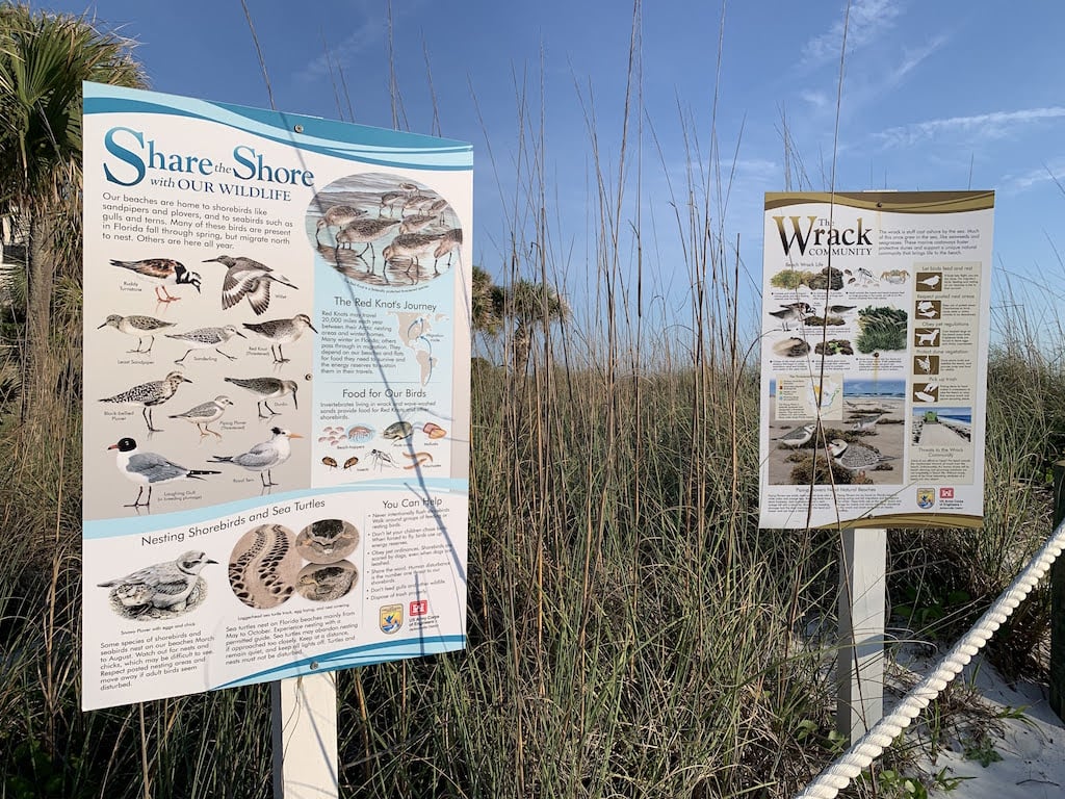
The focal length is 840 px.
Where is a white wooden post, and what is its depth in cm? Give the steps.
Location: (861, 630)
Edge pixels: (855, 740), (866, 531)
Size in pixels = sqrt((866 - 855)^2 + (740 - 531)^2) = 209 px
Actual size: about 48.0 cm
Depth = focal length * actual size / size in pixels = 840 * 48.0 / 209 = 192.9 cm
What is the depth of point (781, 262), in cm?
192.6
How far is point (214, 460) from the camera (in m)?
1.245
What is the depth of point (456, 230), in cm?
143.1
